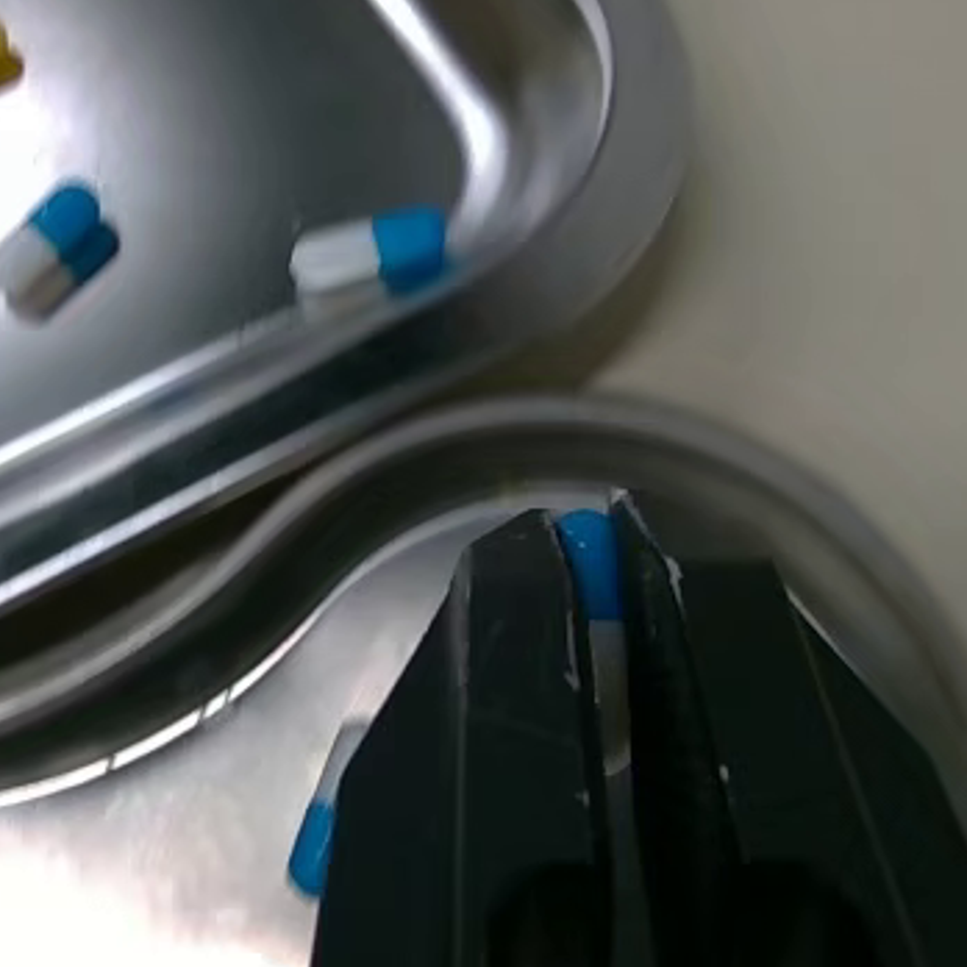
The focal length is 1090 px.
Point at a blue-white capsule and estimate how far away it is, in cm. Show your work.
Pixel: (68, 243)
Endpoints: (7, 297), (100, 209)
Span in pixels = sqrt((100 - 7)**2 + (297 - 209)**2) = 128 px
Physical span ~ 1.9 cm
Distance from the camera = focal length * physical span / span in pixels = 1090 * 1.9 / 128 = 16.2 cm
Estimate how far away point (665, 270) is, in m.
0.155
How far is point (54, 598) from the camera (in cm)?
12.7
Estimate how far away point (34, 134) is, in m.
0.167
